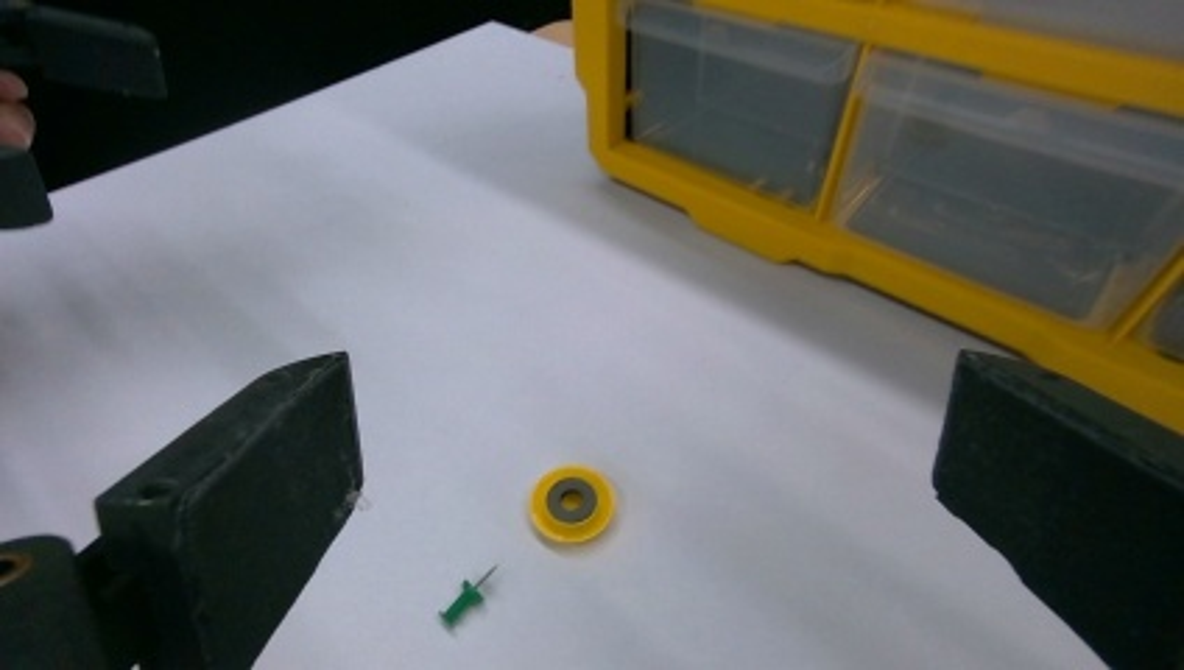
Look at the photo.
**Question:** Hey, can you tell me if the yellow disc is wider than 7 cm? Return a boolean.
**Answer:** false

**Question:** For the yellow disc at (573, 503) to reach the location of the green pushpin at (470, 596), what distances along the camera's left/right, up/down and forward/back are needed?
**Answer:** left by 3.2 cm / down by 2.3 cm / back by 2.1 cm

